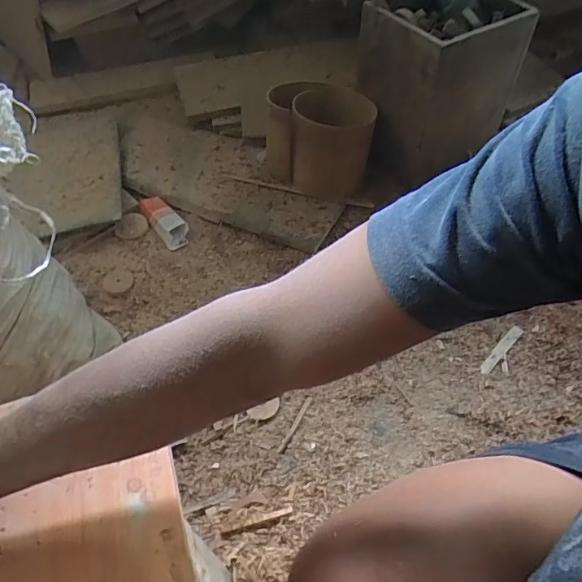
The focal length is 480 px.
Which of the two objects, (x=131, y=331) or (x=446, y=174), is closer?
(x=446, y=174)

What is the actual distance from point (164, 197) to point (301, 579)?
793 millimetres

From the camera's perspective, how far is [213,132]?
1.09 meters

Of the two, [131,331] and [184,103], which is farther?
[184,103]

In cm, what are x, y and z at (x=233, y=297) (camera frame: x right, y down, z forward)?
(-3.5, 0.4, 29.4)

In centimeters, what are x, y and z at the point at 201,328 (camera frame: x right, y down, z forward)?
(-5.3, 2.2, 28.5)

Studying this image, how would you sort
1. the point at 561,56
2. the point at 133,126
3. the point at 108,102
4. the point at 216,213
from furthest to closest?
the point at 561,56 → the point at 108,102 → the point at 133,126 → the point at 216,213

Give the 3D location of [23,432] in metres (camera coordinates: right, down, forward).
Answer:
(-0.169, 0.090, 0.307)

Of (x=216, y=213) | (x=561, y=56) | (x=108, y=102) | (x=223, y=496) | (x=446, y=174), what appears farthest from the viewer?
(x=561, y=56)

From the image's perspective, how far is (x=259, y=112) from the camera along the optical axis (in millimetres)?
1054

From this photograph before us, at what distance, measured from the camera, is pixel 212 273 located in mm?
880

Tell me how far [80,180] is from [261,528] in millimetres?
748

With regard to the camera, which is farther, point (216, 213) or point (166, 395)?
point (216, 213)

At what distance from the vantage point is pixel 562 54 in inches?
55.84

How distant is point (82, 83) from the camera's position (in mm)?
1233

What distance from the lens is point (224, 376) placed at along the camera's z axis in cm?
28.7

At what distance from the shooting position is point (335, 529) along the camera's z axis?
32.9 centimetres

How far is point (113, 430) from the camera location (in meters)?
0.29

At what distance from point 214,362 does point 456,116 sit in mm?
785

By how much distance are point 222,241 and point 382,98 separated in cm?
39.9

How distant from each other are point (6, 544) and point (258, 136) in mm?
897

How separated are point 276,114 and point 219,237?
9.88 inches

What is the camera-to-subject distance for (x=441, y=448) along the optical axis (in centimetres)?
70.5
